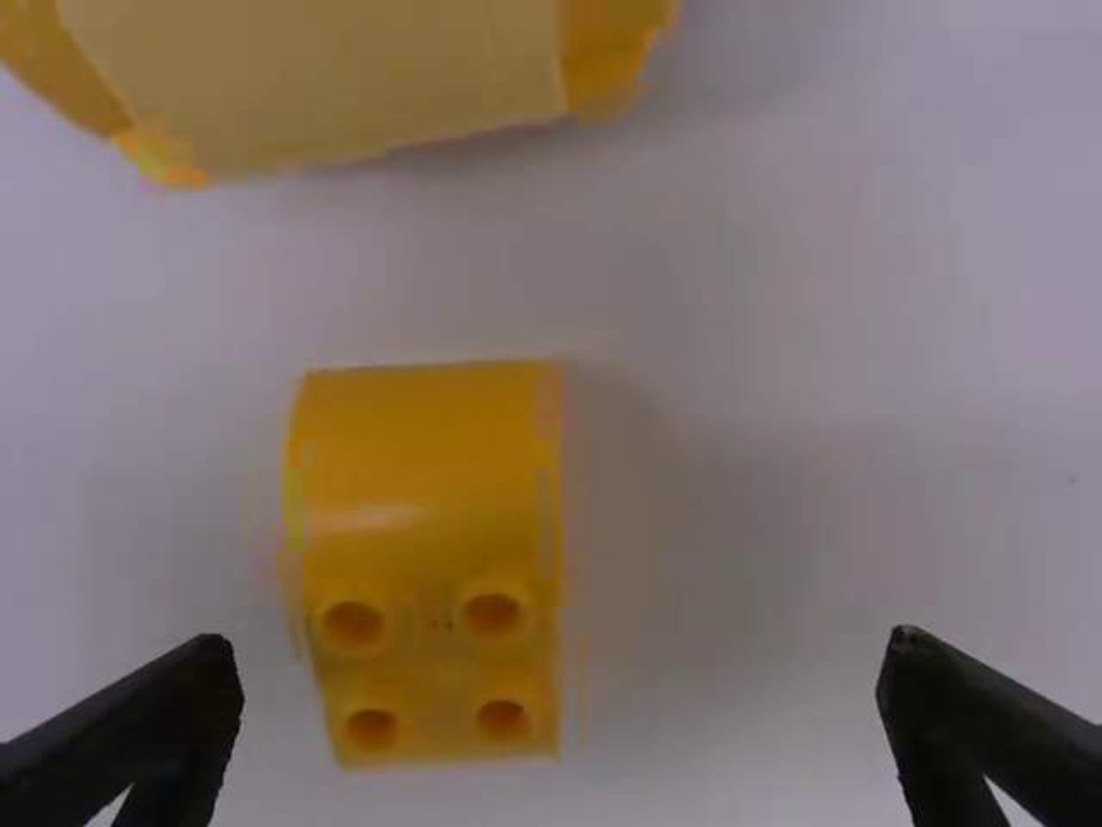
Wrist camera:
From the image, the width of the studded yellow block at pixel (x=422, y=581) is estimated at 3.2 centimetres.
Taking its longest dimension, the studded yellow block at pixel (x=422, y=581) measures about 5.2 centimetres.
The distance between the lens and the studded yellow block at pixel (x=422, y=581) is 7.7 centimetres.
